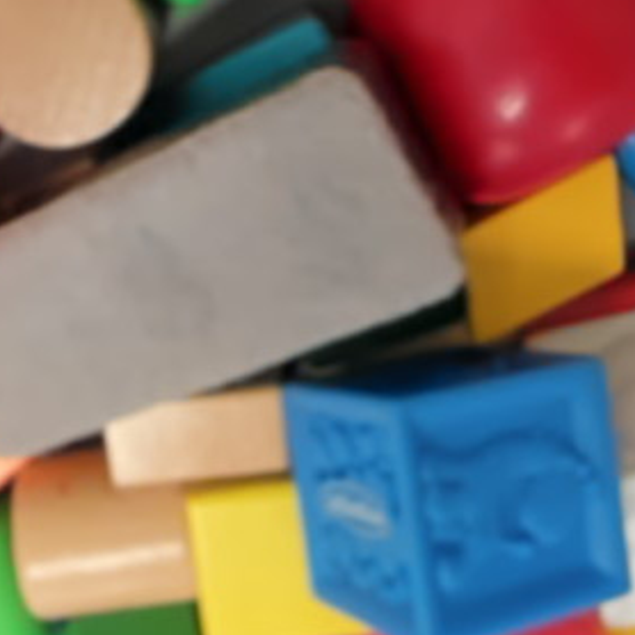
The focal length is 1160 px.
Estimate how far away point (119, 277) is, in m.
0.245
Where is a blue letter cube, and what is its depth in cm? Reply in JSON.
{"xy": [457, 473], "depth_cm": 24.4}
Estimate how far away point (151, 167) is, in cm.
23.4
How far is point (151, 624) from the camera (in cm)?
31.3
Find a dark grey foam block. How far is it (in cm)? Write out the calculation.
Location: (279, 229)
Edge pixels: (119, 166), (221, 383)
Size in pixels = √((221 − 119)² + (383 − 166)²) = 240 px
True size ≈ 5.2 cm
Distance from the camera = focal length × true size / size in pixels = 1160 × 5.2 / 240 = 25.1 cm
